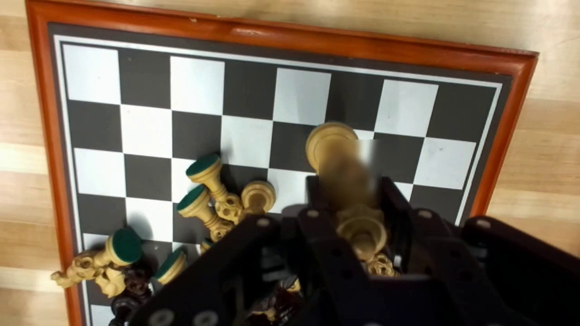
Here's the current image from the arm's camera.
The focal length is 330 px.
Is the spot at (336,267) at less than 6.4 cm from the camera?
No
distance camera the spot at (61,72)
Measure in centimeters. Use a full sentence.
The distance from the camera to the spot at (61,72) is 25.3 cm.
How far back from the lens is the spot at (466,307) (centimeters)? Use a full sentence.
The distance from the camera to the spot at (466,307) is 7.4 cm.
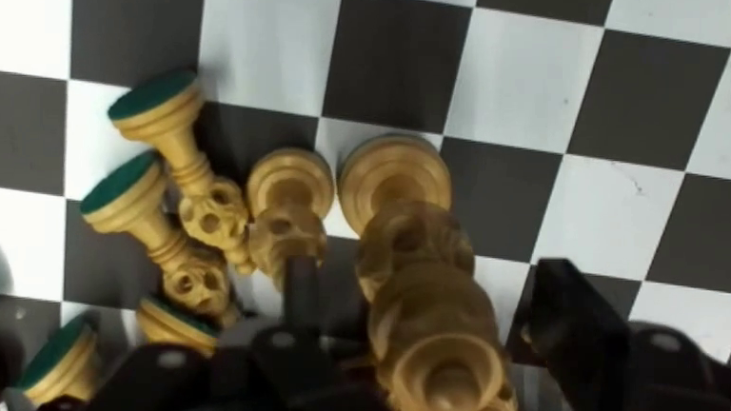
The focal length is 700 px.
Is the spot at (519,349) at less than 12 cm from the camera?
No
distance camera the spot at (468,399)
Measure in centimeters. Use a full sentence.
The distance from the camera to the spot at (468,399) is 13.4 cm.
How far back from the lens is the spot at (586,45) (centimeters)? Use a full sentence.
The distance from the camera to the spot at (586,45) is 21.9 cm.
